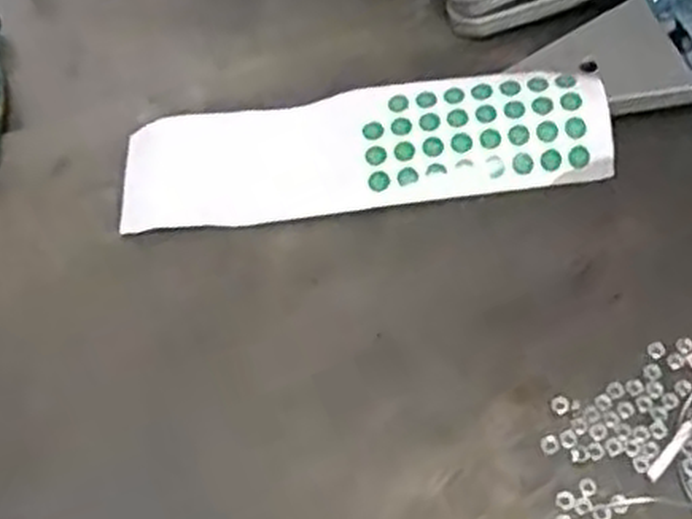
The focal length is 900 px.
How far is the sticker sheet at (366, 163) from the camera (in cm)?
41.3
